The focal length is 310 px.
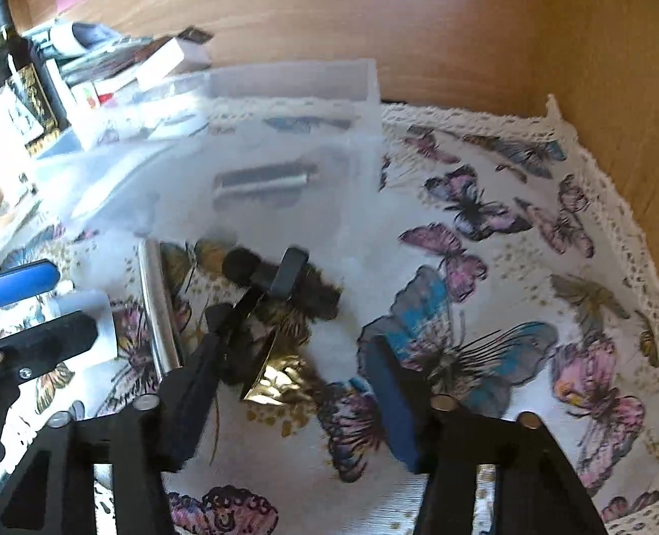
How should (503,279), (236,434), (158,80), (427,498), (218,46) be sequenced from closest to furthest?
(427,498) → (236,434) → (503,279) → (158,80) → (218,46)

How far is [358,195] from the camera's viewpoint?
20.6 centimetres

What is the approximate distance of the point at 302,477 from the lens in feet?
0.322

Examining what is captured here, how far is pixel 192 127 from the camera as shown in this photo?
231 mm

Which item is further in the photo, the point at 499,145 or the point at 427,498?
the point at 499,145

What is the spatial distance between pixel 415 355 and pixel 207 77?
285 mm

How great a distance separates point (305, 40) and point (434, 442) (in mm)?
401

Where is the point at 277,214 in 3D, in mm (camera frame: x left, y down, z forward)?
(32, -33, 194)

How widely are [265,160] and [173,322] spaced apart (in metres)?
0.156

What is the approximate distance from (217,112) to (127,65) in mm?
142

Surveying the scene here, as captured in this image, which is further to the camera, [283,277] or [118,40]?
[118,40]

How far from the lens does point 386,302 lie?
0.497 ft

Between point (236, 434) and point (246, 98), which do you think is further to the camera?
point (246, 98)

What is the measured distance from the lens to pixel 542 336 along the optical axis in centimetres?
11.3

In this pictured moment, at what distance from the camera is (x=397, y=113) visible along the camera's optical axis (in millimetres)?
296

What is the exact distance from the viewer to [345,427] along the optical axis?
112 millimetres

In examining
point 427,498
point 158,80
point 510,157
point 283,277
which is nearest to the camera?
point 427,498

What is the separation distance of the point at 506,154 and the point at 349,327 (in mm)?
244

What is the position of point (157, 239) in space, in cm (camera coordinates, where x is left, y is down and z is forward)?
(11.1, -1.9, 18.1)

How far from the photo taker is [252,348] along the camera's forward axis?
0.133 metres

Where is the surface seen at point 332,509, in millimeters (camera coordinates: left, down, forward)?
(-4, 87, 88)

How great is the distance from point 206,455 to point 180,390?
48 millimetres

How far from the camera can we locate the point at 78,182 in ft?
0.499
